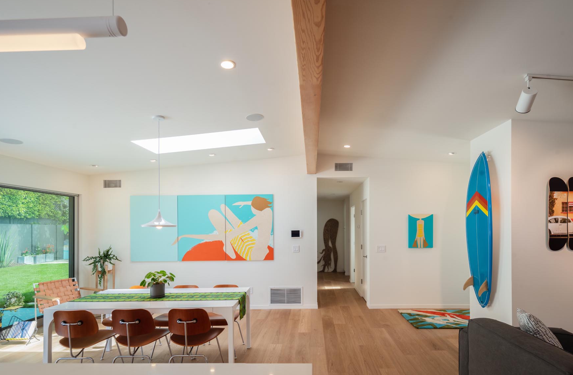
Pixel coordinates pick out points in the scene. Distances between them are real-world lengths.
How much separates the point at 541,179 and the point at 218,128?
3685mm

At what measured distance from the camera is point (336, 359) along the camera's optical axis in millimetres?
4127

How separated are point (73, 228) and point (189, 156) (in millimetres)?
2611

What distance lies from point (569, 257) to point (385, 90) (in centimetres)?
265

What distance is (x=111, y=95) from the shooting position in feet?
10.6

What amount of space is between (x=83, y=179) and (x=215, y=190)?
2.43 metres

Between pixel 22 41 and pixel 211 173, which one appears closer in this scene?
pixel 22 41

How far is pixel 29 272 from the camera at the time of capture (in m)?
5.43

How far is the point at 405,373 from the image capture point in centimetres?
370

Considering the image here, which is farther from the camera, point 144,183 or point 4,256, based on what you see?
point 144,183

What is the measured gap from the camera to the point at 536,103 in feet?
11.1

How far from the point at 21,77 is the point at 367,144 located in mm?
4393

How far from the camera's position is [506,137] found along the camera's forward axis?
3956mm

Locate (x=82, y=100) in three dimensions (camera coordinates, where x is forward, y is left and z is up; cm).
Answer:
(328, 184, 78)

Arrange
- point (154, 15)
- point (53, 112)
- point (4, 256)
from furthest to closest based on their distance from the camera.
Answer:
point (4, 256), point (53, 112), point (154, 15)

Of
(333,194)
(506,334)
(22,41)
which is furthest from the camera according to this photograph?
(333,194)

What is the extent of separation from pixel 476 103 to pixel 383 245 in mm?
3590

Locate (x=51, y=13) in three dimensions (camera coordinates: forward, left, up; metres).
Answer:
(2.04, 1.32, 0.98)

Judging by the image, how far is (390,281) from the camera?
653 cm

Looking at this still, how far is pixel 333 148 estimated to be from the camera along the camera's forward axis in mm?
6208

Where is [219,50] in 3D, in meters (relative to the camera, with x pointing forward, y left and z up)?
(2.65, 0.48, 1.00)

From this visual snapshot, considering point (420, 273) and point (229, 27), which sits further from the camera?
point (420, 273)

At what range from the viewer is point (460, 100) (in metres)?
3.47
